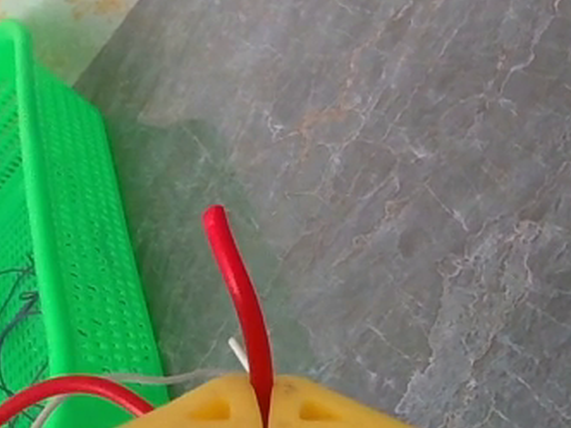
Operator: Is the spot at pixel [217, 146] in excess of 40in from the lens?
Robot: no
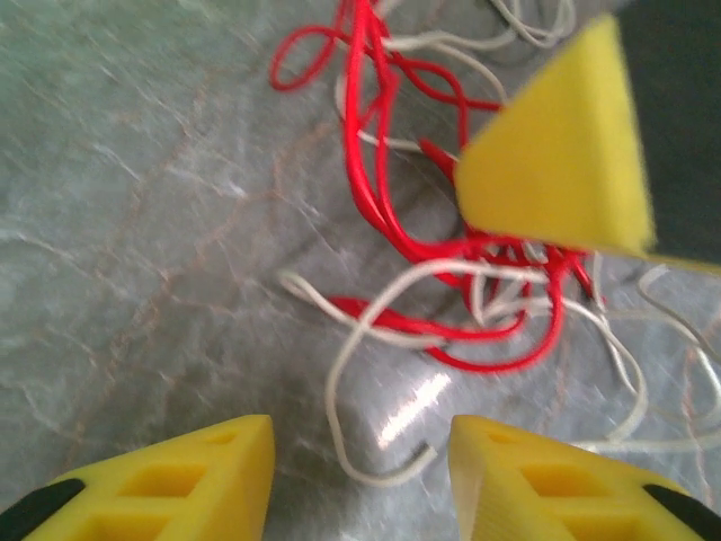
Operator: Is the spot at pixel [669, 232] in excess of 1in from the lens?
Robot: yes
